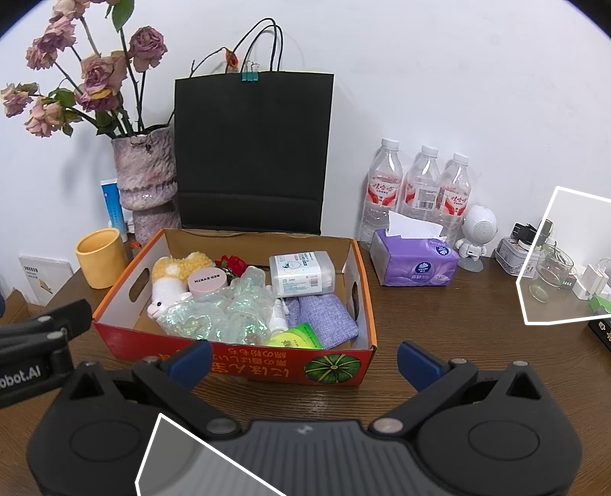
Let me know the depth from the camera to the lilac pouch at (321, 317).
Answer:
353 mm
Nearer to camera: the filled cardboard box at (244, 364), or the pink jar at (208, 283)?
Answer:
the filled cardboard box
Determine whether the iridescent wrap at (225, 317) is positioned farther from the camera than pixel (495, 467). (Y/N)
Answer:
Y
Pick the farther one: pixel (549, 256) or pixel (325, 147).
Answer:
pixel (549, 256)
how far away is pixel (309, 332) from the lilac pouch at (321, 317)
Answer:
31 mm
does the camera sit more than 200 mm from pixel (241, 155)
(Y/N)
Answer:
Y
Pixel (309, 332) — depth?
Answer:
331 mm
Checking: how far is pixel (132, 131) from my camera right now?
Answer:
389 mm
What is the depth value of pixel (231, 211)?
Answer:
457 mm
